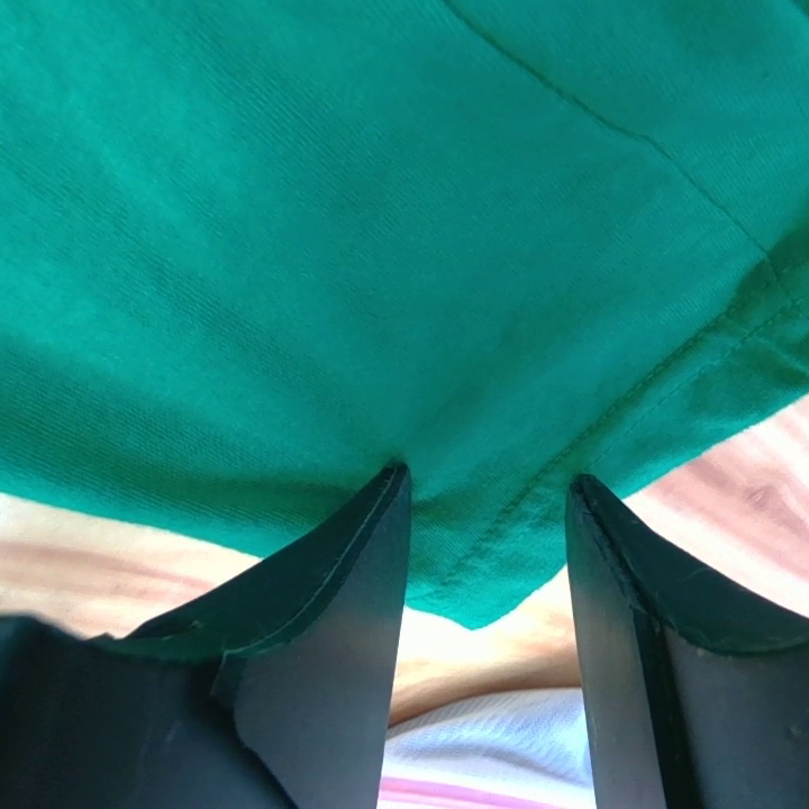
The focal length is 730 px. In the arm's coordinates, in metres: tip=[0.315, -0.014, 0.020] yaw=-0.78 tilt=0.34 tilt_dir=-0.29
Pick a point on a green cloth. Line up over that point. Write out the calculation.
Green cloth: pixel (225, 248)
Going straight down, the gripper lands at: (476, 463)
Error right in the image ≈ -0.038 m
Error up in the image ≈ 0.057 m
Image right, in the arm's axes = (cos(yaw), sin(yaw)) = (cos(-0.78), sin(-0.78)) = (0.711, -0.703)
Image up, in the arm's axes = (-sin(yaw), cos(yaw)) = (0.703, 0.711)
Move = error right × image right + error up × image up = -0.038 × (0.711, -0.703) + 0.057 × (0.703, 0.711) = (0.013, 0.067) m
New position = tip + move = (0.315, -0.014) + (0.013, 0.067) = (0.328, 0.053) m
Distance to move = √(0.013² + 0.067²) = 0.068 m
Lined up before the move (within 0.02 m)? 0.068 ≥ 0.02, so no
